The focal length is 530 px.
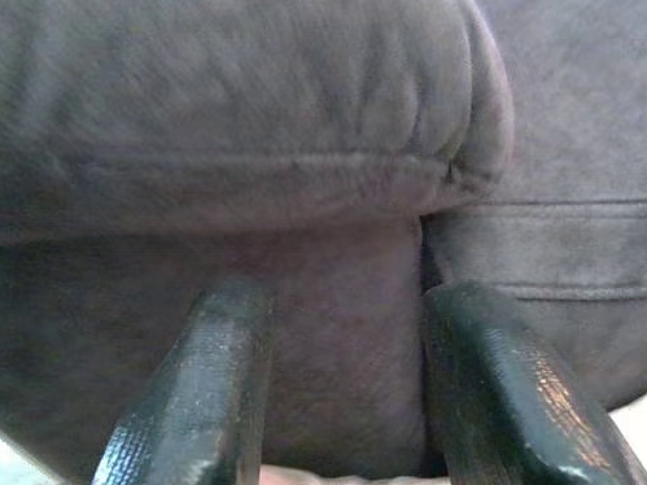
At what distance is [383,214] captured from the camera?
0.173 meters

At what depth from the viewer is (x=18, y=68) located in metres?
0.114

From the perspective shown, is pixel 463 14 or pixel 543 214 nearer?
pixel 463 14

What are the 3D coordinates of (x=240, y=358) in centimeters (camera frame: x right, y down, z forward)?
(-1.1, 1.5, 6.6)

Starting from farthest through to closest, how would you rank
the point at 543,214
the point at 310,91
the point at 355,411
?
1. the point at 355,411
2. the point at 543,214
3. the point at 310,91

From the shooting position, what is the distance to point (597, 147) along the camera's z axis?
241mm

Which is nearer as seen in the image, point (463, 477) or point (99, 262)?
point (463, 477)

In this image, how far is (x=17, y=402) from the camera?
0.235 m

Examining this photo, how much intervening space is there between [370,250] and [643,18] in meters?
0.198

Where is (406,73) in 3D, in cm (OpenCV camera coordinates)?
(2.2, -4.5, 14.2)

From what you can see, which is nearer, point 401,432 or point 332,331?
point 332,331

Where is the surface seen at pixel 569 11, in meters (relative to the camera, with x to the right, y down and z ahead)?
(0.135, -0.127, 0.294)

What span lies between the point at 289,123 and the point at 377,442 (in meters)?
0.227

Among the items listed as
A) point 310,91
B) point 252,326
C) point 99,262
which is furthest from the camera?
point 99,262

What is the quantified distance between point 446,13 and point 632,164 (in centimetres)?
14.1

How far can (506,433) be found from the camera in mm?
60

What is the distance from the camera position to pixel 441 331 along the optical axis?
0.285 ft

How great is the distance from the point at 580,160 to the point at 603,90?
4.4 cm

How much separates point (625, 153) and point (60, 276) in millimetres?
246

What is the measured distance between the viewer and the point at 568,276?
0.234m

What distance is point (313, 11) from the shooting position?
0.128 metres

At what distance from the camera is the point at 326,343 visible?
247 millimetres

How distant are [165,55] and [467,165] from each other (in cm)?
9.8
